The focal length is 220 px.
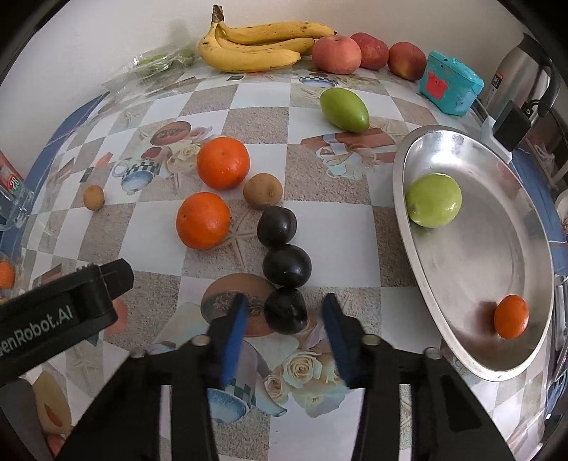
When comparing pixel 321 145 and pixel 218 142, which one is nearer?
pixel 218 142

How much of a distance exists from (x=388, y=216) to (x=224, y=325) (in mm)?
135

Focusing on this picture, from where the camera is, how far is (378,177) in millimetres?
165

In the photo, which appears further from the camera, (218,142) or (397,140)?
(397,140)

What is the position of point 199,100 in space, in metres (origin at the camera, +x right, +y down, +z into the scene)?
(-0.107, -0.183, 0.220)

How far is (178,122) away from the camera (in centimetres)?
20.5

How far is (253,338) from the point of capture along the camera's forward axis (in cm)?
12.1

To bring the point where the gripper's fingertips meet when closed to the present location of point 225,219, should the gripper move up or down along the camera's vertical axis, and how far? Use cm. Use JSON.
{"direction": "up", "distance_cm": 5.2}

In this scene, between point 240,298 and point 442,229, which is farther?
point 442,229

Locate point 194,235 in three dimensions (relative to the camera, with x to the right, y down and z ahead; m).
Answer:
(-0.053, -0.005, 0.123)

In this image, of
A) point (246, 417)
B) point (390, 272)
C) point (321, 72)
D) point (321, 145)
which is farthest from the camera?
point (321, 72)

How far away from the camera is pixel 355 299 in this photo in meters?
0.129

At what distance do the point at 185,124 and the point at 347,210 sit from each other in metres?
0.199

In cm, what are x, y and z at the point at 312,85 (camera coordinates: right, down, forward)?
(3.8, -20.3, 22.3)

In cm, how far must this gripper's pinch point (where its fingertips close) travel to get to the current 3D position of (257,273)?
2.6

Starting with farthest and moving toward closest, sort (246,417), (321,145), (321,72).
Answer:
(321,72) > (321,145) > (246,417)

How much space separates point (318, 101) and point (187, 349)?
258 mm

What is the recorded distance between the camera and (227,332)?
0.275ft

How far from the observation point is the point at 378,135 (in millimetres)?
186

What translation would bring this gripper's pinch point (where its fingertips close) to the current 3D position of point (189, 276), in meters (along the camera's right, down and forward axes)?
(-0.065, -0.014, 0.008)

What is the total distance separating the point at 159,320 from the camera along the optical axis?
0.125 metres

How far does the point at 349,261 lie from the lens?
13.9cm

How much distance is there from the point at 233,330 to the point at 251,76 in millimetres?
315

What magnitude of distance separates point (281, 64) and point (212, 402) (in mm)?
382

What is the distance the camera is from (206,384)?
6.1cm

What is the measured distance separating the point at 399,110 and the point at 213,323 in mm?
294

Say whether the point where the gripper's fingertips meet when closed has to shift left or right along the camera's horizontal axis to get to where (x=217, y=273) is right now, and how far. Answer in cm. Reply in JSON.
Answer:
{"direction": "left", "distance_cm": 4.5}
